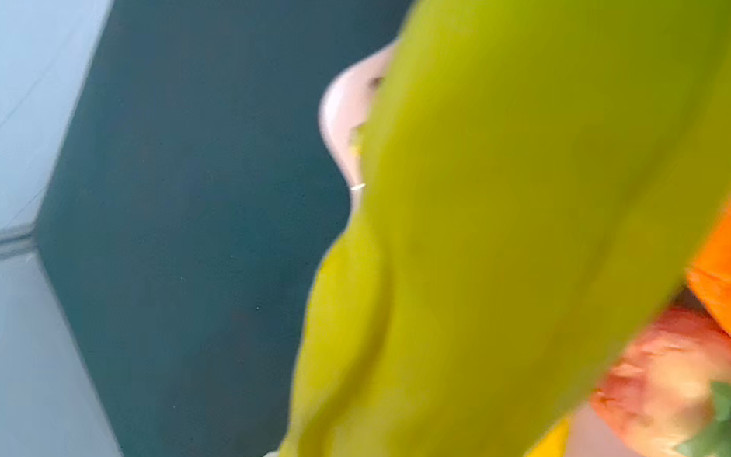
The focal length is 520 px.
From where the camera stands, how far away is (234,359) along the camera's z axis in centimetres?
45.8

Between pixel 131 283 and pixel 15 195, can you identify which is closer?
pixel 131 283

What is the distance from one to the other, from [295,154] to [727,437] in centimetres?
27.0

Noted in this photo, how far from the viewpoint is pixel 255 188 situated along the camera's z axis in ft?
1.286

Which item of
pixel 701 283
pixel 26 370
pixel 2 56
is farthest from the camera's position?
pixel 26 370

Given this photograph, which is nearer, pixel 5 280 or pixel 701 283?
pixel 701 283

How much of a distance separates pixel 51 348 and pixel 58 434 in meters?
0.110

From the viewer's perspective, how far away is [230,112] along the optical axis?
0.392 m

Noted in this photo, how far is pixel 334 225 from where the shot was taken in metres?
0.346

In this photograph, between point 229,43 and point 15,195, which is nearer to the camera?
point 229,43

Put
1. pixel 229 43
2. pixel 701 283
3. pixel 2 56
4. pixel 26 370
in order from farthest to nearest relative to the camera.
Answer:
pixel 26 370 → pixel 2 56 → pixel 229 43 → pixel 701 283

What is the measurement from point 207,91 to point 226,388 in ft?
0.810

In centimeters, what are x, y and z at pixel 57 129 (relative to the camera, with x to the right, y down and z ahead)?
(-38.5, -11.6, 64.5)

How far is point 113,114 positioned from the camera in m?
0.512

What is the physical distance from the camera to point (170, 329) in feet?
1.719

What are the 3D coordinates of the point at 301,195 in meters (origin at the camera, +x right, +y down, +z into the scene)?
(-0.044, -0.022, 0.361)

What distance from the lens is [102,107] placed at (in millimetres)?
521

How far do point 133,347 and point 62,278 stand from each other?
0.182m

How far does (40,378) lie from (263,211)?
0.518 meters

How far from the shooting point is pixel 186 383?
0.526m

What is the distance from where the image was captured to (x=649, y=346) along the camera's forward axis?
18.2cm

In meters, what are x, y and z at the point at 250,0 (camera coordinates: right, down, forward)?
(-0.079, -0.146, 0.354)

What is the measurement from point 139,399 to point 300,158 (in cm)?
41.1
